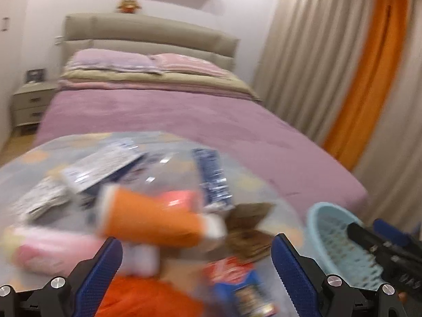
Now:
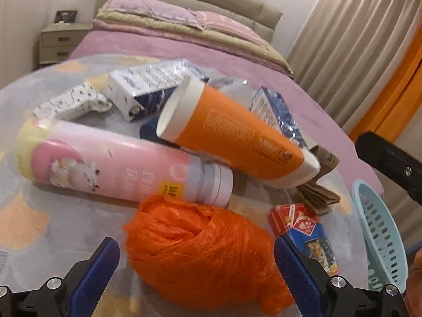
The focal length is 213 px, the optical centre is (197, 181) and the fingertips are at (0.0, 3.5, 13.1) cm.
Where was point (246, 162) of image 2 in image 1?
[163, 241]
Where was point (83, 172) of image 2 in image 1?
[52, 263]
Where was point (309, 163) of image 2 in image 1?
[208, 236]
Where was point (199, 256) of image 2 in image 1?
out of view
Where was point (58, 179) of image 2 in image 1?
[36, 269]
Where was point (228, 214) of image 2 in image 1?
[146, 284]
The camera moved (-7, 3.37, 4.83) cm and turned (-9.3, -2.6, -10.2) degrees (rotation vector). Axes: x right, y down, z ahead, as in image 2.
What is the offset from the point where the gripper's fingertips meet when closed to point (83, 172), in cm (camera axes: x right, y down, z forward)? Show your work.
Match in image 1: (52, 263)
Lens distortion: too large to triangulate
Depth ≈ 12.4 cm
Right of the camera ≈ -7.4 cm
Down from the camera ≈ -0.6 cm
From the fingertips = (right, down, depth) − fingertips = (-7.4, -0.6, 12.4) − (0.0, 3.5, 13.1) = (-7.4, -4.1, -0.7) cm
Between the fingers? no
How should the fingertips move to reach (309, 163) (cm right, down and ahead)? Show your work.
Match in image 1: (208, 236)
Lens distortion: too large to triangulate
Depth ≈ 14.4 cm
Right of the camera ≈ 8.5 cm
Down from the camera ≈ -1.4 cm
From the fingertips = (right, down, depth) − fingertips = (8.5, -1.4, 14.4) − (0.0, 3.5, 13.1) = (8.5, -4.9, 1.3) cm
Between the fingers? no
